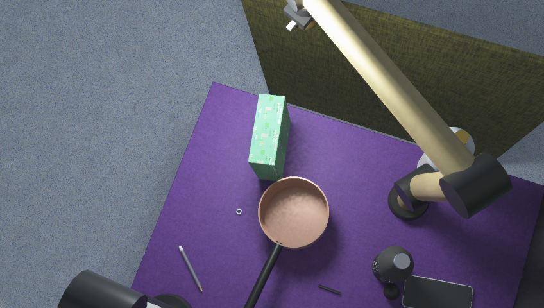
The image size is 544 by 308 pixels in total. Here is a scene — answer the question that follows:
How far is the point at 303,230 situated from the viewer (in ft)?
4.773

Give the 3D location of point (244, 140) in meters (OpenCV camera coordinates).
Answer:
(-0.072, -0.036, 1.529)

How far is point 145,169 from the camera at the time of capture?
2.412 m

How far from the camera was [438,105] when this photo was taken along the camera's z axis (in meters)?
1.856

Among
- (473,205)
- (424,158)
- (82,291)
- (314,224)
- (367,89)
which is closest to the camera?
(473,205)

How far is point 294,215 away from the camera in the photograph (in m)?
1.466

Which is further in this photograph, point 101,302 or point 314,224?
point 314,224

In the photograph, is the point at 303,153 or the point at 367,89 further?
the point at 367,89

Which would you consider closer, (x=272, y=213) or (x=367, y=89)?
(x=272, y=213)

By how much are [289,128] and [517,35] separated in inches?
53.83

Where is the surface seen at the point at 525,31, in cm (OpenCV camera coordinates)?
(105.0, -50.8, 239.1)

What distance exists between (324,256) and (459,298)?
0.332 m

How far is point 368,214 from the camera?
1.452 m

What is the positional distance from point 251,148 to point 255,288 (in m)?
0.321

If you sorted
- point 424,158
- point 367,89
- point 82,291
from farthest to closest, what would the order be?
point 367,89, point 424,158, point 82,291

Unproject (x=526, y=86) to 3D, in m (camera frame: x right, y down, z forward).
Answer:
(0.667, -0.176, 1.516)

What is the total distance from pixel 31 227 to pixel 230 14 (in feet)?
4.064

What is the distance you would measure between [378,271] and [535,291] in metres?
0.347

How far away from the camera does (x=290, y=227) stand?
1.460 m

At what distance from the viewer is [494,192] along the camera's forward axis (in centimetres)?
88.6

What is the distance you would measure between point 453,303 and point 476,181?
0.595 m

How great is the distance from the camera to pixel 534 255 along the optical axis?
4.452 ft

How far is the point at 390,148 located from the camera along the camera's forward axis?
148.6cm
